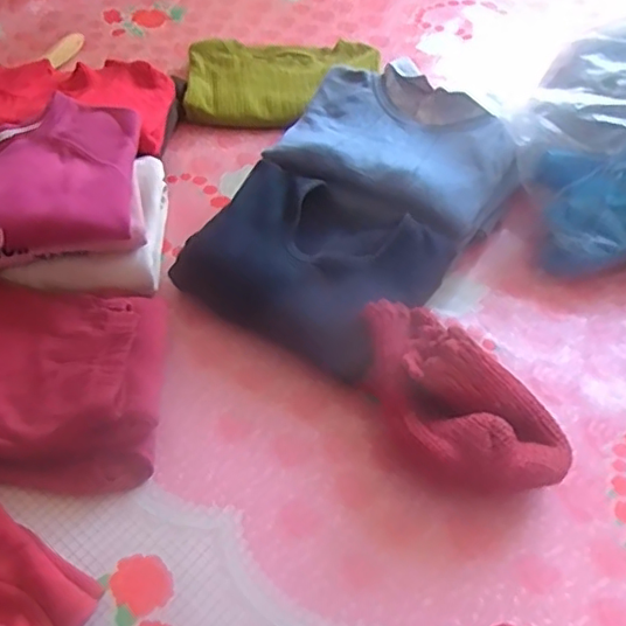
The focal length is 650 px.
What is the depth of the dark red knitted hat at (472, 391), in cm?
65.9
